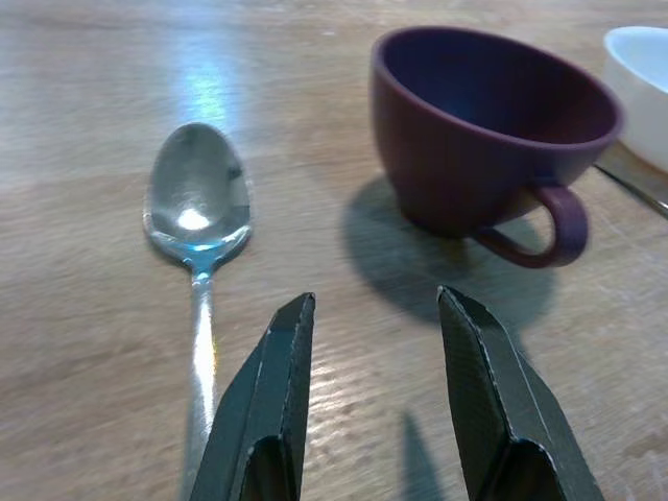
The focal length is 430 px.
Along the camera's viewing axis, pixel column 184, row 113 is 0.231 m out.
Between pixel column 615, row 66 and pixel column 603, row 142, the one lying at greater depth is pixel column 615, row 66.
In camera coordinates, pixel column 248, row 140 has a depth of 0.222 m.
